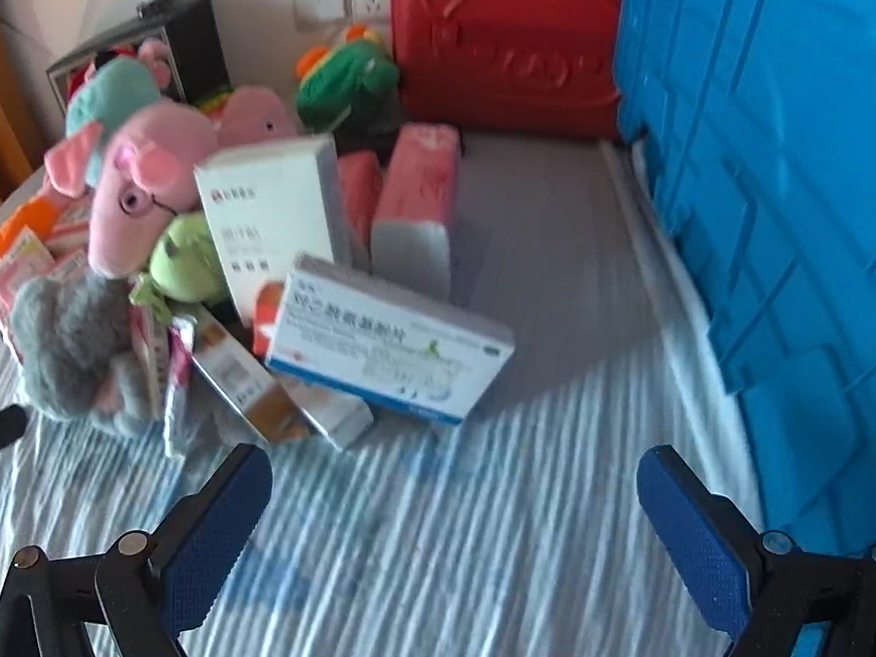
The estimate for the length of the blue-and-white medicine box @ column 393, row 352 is 118 mm.
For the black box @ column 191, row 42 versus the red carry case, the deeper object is the black box.
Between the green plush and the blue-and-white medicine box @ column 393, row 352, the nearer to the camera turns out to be the blue-and-white medicine box.
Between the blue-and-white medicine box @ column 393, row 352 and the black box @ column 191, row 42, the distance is 535 mm.
